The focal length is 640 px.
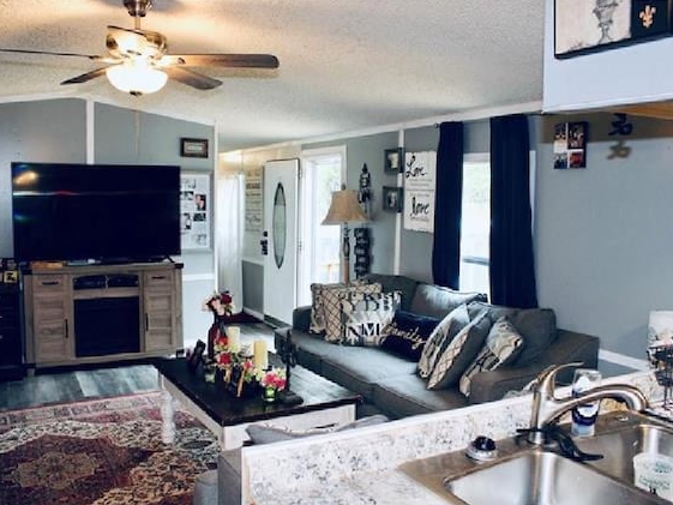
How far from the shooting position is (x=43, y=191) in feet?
18.8

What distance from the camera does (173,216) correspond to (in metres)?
6.20

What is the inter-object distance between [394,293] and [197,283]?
2.54 m

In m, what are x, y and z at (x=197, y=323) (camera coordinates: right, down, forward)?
(-1.48, 0.75, 6.84)

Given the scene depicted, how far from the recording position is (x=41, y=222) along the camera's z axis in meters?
5.72

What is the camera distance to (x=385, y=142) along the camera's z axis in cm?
595

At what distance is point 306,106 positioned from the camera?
5.42 metres

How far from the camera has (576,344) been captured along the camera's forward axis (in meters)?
3.79

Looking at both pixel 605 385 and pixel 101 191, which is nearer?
pixel 605 385

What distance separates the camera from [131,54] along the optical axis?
2952 mm

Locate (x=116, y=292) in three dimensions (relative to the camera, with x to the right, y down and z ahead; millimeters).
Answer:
(-2034, 367, 5948)

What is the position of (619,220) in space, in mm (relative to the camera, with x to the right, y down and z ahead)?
(1626, -186, 3718)

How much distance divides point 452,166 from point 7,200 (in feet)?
13.1

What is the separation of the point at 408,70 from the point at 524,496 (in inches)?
111

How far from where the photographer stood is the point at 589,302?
391cm

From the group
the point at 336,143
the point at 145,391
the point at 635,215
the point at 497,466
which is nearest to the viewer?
the point at 497,466

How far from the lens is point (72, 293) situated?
5757mm

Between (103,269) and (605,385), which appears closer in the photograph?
(605,385)

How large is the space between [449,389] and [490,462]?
7.76 feet

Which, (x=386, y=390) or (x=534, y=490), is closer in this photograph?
(x=534, y=490)

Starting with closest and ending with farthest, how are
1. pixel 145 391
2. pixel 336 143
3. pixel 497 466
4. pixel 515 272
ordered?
pixel 497 466 → pixel 515 272 → pixel 145 391 → pixel 336 143

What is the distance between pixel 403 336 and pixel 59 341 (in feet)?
10.3

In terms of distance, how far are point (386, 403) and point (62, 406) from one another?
255 cm
